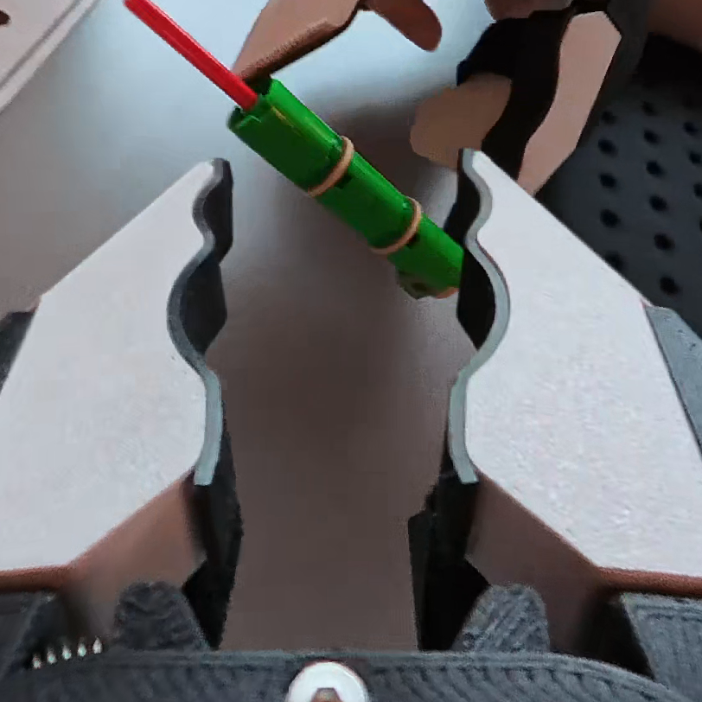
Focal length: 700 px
1. Which is closer to the camera if you compare point (278, 301) and point (253, 689)?
Point (253, 689)
2. How far back from the lens is point (536, 262)?
10.0 cm
3. Point (527, 230) further away than point (573, 19)?
Nope
4. need distance point (536, 262) to point (253, 689)
6.7 cm
5. From this vantage point, how far off is point (137, 123)?
23.5 cm
6. I want to know how far point (281, 438) is from the camera.
20.3 cm
